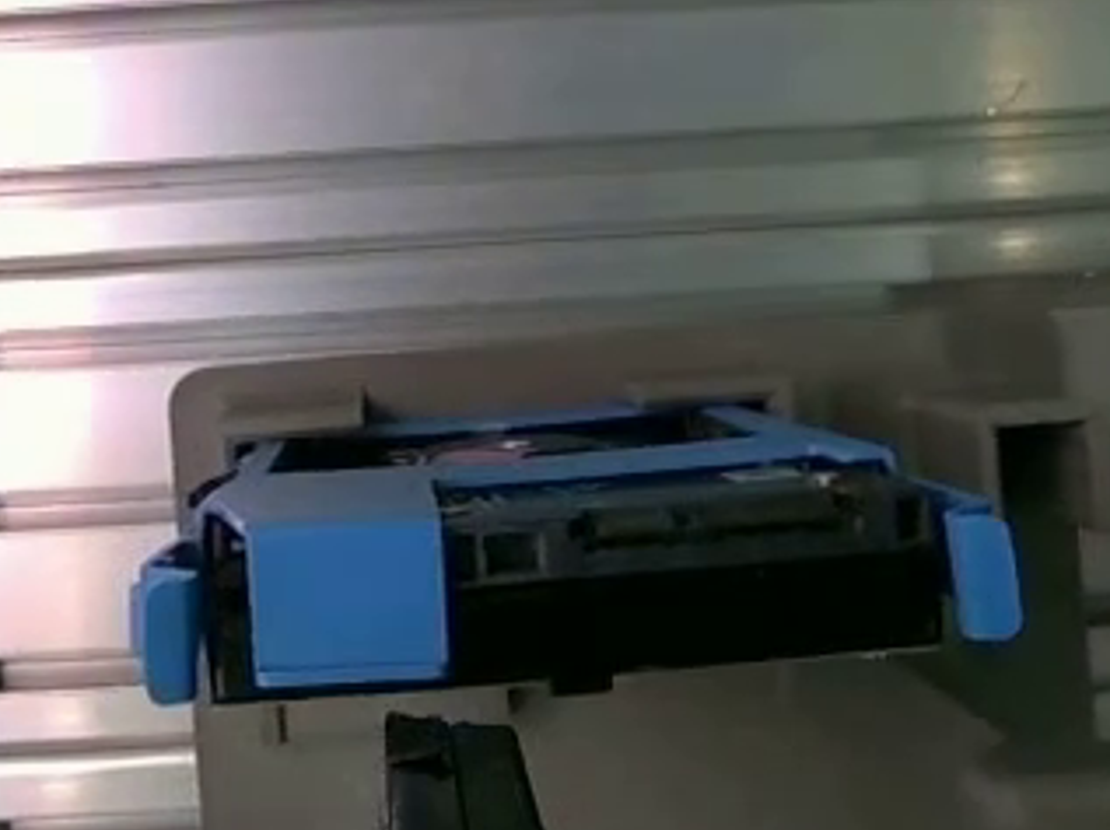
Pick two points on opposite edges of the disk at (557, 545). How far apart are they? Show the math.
Actual size ≈ 11.5 cm
Opposite edges: (142, 564), (1006, 526)
Apparent size = √((1006 - 142)² + (564 - 526)²) = 865 px
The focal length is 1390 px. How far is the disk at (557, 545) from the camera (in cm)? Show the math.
Depth = focal length × actual size / apparent size = 1390 × 11.5 / 865 = 18.5 cm
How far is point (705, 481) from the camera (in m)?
0.205
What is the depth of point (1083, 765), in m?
0.200
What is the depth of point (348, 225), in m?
0.345
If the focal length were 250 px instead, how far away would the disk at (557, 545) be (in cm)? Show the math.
Depth = focal length × actual size / apparent size = 250 × 11.5 / 865 = 3.3 cm
